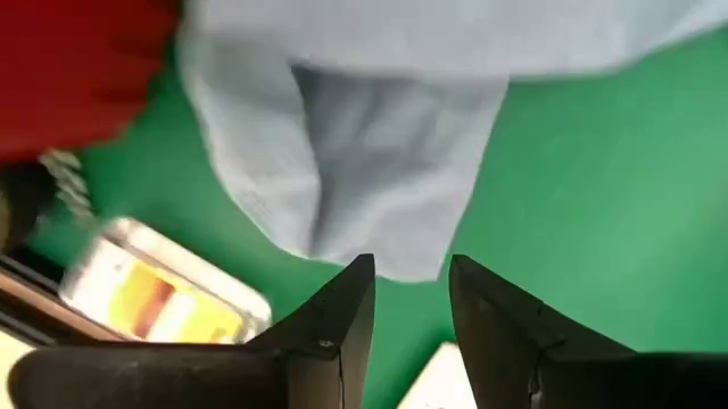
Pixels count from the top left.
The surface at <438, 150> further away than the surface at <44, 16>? yes
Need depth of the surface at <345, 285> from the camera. 8.2cm
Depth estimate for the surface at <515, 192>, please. 30.0cm
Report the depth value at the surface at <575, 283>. 32.1cm
